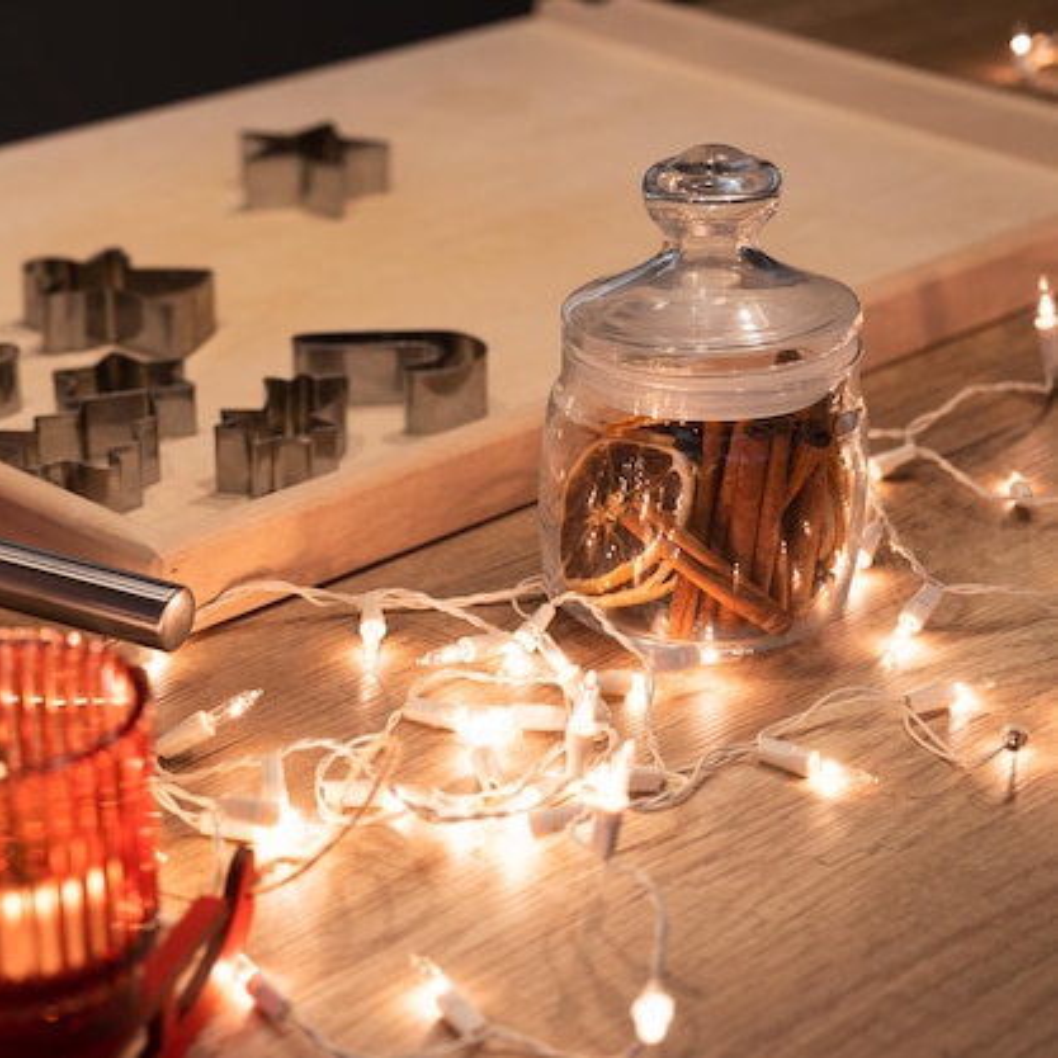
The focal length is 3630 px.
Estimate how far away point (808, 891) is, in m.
0.912
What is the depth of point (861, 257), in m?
1.268
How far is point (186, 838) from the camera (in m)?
0.947
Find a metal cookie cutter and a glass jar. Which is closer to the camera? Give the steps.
Metal cookie cutter: at (105, 427), depth ≈ 112.1 cm
Glass jar: at (709, 430), depth ≈ 99.0 cm
Compare the depths: 99.0 < 112.1
Closer: glass jar
